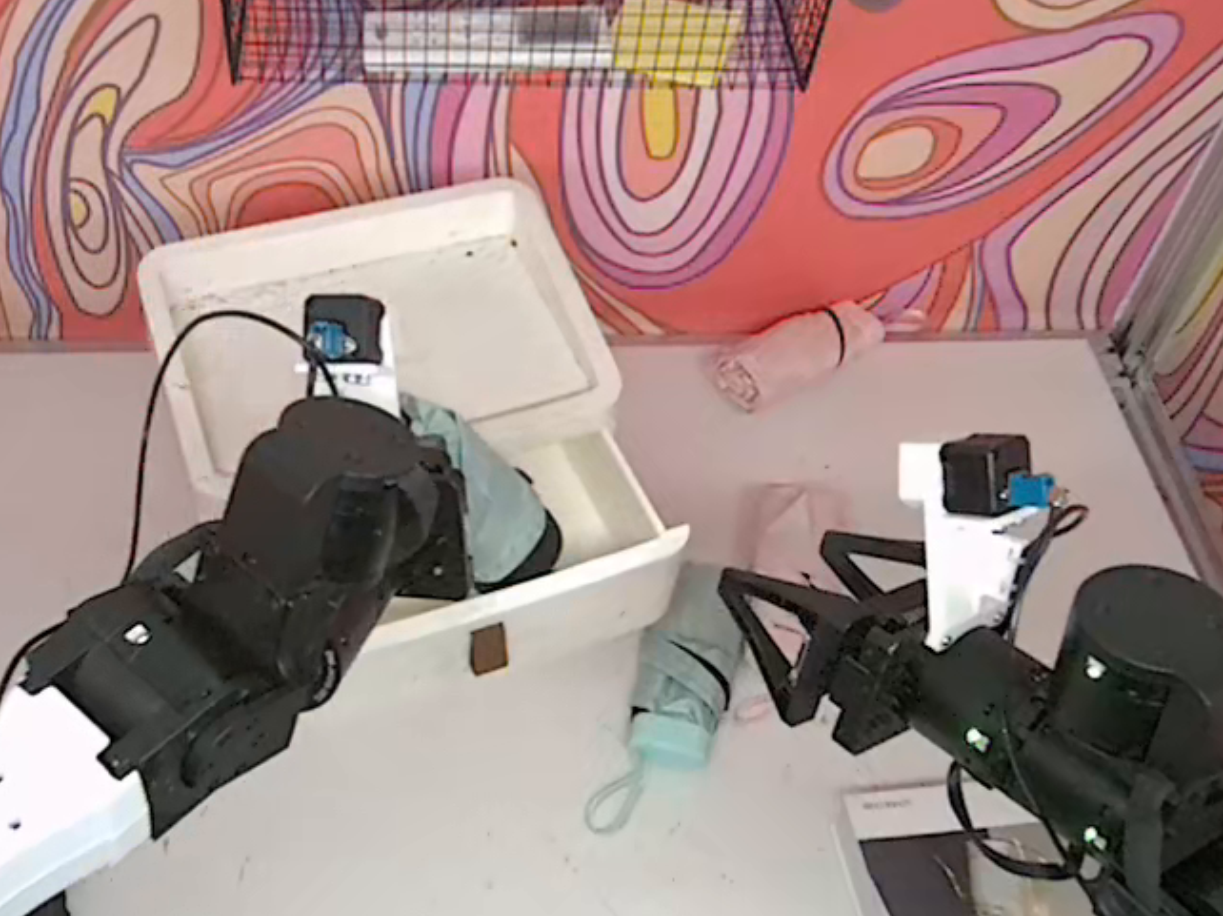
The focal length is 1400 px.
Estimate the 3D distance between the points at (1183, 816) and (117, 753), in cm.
40.1
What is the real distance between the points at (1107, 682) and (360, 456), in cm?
29.1
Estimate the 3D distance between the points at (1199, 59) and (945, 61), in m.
0.189
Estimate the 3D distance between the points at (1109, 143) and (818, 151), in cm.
23.2
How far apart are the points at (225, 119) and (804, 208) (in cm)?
48.2
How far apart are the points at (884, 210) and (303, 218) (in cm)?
52.5
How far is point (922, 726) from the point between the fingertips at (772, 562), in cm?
11.7
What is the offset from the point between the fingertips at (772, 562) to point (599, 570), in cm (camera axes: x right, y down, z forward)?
-7.3, 1.1, 10.7
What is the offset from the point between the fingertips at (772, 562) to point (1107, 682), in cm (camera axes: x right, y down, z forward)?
7.7, 3.4, -18.5
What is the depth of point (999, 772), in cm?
60.4
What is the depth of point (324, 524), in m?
0.523
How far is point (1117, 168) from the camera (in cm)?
113.7
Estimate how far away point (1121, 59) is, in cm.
106.1
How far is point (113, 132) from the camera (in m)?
1.107
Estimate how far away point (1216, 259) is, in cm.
116.3
